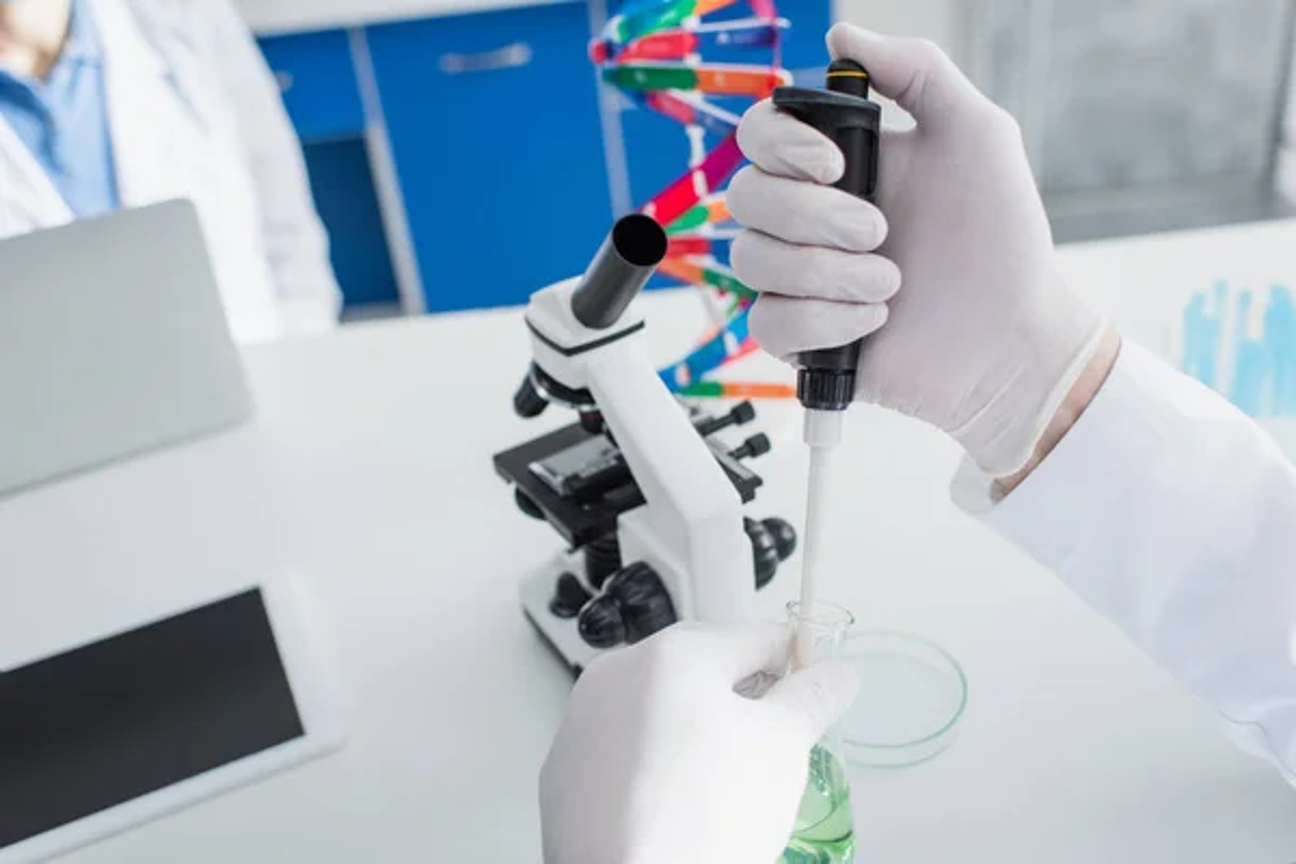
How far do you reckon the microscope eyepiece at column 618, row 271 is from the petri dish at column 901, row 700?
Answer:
0.286 m.
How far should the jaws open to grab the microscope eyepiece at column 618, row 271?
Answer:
0.030 m.
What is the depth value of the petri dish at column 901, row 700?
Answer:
0.932 m.
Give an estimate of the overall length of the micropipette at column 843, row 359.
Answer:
0.291 m.
